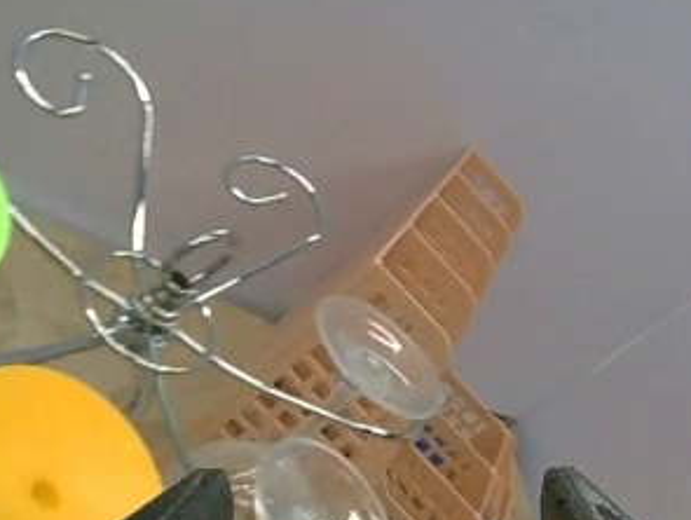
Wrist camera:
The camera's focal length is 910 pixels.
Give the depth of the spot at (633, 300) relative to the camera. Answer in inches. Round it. 43 inches
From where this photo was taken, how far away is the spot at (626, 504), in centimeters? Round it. 104 centimeters
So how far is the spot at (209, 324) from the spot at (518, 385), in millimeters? 467 millimeters
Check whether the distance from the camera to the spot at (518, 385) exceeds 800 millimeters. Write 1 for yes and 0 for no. 1
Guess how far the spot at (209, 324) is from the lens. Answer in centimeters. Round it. 90 centimeters
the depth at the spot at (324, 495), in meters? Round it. 0.32 meters
